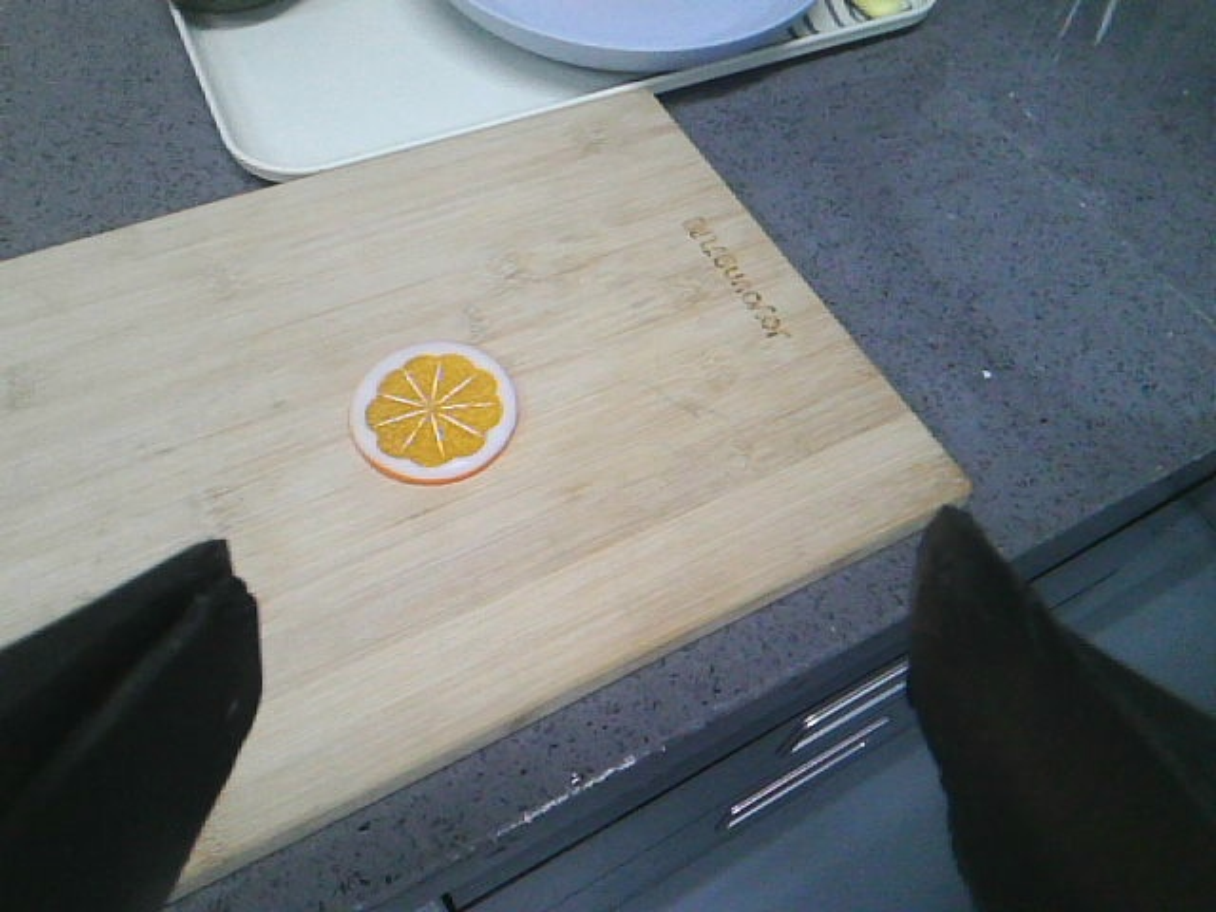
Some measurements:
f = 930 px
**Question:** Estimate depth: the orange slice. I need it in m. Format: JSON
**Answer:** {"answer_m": 0.323}

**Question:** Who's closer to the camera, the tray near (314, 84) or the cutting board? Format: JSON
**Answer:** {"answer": "cutting board"}

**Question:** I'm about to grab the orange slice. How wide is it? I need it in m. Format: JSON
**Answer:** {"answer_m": 0.056}

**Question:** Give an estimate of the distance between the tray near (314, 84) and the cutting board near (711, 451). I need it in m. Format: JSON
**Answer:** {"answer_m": 0.269}

